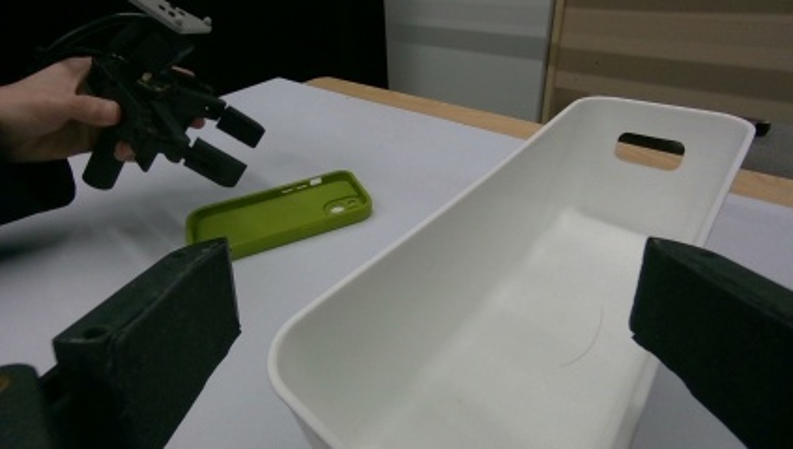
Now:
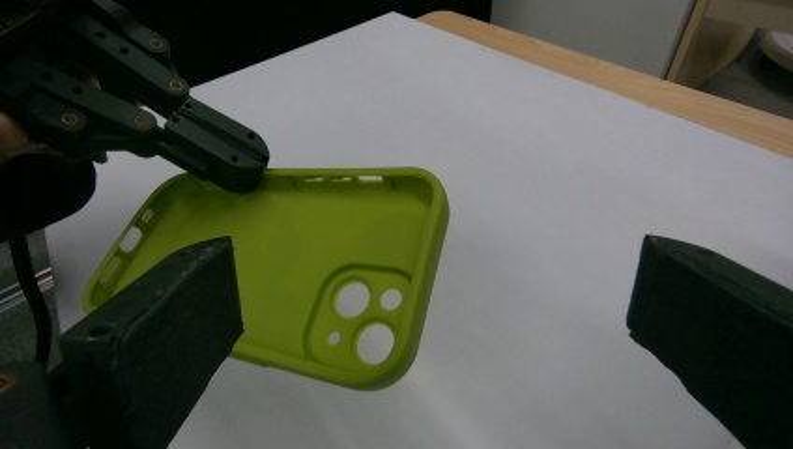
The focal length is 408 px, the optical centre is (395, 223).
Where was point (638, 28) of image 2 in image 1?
[510, 97]
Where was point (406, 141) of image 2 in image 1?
[276, 162]
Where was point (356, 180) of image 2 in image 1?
moved
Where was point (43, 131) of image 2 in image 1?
moved
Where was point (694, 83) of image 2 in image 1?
hidden
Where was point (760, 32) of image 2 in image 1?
hidden
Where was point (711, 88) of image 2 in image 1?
hidden
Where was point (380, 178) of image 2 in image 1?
moved
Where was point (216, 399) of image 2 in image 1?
hidden
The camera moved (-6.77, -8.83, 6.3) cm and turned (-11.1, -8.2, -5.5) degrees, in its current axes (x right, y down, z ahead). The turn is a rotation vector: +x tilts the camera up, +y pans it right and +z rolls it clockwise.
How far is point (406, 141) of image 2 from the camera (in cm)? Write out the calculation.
Match in image 1: (276, 162)
Lens distortion: small
With the camera's turn undone = (276, 162) rotated by (11.1, 8.2, 5.5) degrees = (343, 72)
Shift in y = 72 − 141 = -69 px
Pixels from centre = 72 − 223 = -151 px
Depth = (focal length × move down − pixels from centre × move ahead) ÷ shift = (408 × (-8.83) − (-151) × 6.3) ÷ (-69) = (-3602.64 − (-951.3)) ÷ (-69) = -2651.34 ÷ (-69) = 38.4 cm
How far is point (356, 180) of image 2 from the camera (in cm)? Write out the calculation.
Match in image 1: it moved, so can't triangulate
Depth by eye ≈ 15.6 cm
